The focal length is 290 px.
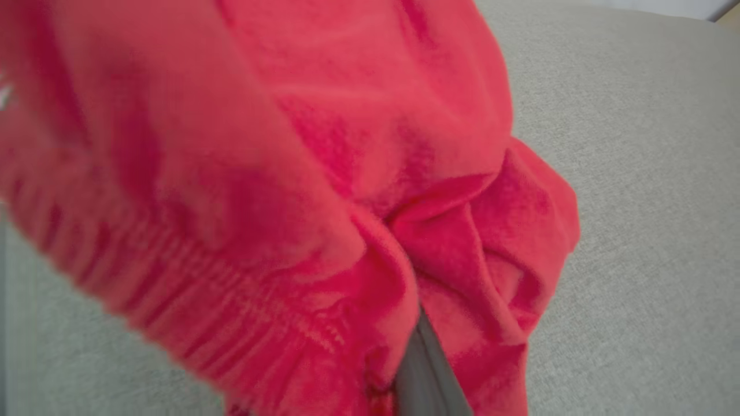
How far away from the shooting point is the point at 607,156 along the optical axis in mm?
158

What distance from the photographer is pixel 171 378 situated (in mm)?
102

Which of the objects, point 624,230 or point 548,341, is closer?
point 548,341

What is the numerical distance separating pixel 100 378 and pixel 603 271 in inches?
8.61

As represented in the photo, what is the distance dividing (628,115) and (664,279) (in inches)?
4.41

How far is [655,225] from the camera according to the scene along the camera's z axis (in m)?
0.142

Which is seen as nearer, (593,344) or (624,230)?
(593,344)

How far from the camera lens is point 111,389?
0.337ft

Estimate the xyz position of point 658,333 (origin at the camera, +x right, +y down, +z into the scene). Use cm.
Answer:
(13.0, 4.6, 11.8)

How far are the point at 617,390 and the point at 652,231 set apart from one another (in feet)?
0.286

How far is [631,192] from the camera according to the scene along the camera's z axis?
0.491 feet

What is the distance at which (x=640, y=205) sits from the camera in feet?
0.481

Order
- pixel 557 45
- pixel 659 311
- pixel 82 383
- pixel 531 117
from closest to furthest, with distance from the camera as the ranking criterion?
pixel 82 383 < pixel 659 311 < pixel 531 117 < pixel 557 45

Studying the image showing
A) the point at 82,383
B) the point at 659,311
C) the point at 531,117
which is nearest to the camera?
the point at 82,383

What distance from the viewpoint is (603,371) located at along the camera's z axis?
0.109 metres

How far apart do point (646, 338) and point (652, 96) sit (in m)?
0.180

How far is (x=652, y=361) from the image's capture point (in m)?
0.113

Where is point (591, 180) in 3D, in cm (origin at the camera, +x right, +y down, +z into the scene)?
(12.1, -2.7, 14.9)

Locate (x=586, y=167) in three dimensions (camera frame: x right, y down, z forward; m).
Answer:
(0.121, -0.035, 0.152)

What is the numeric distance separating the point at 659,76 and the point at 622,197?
0.467 ft

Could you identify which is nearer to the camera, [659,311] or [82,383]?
[82,383]

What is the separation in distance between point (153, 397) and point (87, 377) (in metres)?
0.029

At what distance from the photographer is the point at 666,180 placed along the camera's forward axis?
0.156 meters
